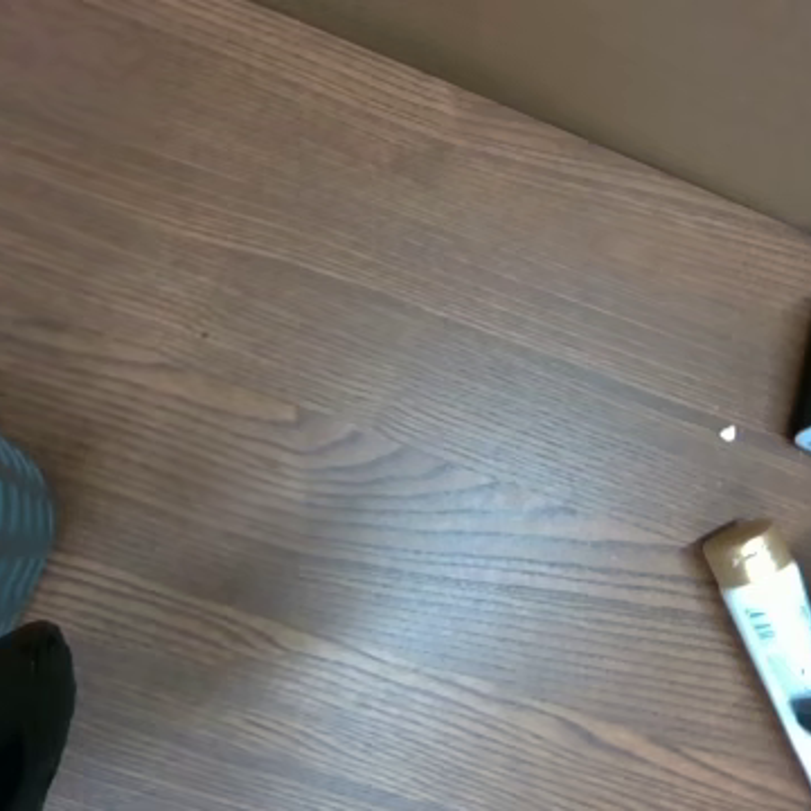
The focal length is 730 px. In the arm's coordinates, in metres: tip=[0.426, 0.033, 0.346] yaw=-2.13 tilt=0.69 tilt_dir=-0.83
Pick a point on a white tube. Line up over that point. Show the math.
White tube: pixel (755, 571)
Spot straight below the gripper: (318, 584)
Error right in the image: about 0.259 m
Error up in the image: about 0.009 m
Image right, in the arm's axes = (cos(yaw), sin(yaw)) = (cos(-2.13), sin(-2.13)) = (-0.531, -0.848)
Image up, in the arm's axes = (-sin(yaw), cos(yaw)) = (0.848, -0.531)
Move = error right * image right + error up * image up = 0.259 * (-0.531, -0.848) + 0.009 * (0.848, -0.531) = (-0.130, -0.224) m
Target = tip + move = (0.426, 0.033) + (-0.130, -0.224) = (0.296, -0.191) m
Length of the move = sqrt((-0.130)^2 + (-0.224)^2) = 0.259 m
Lined up to begin with (within 0.02 m)? 0.259 >= 0.02, so no
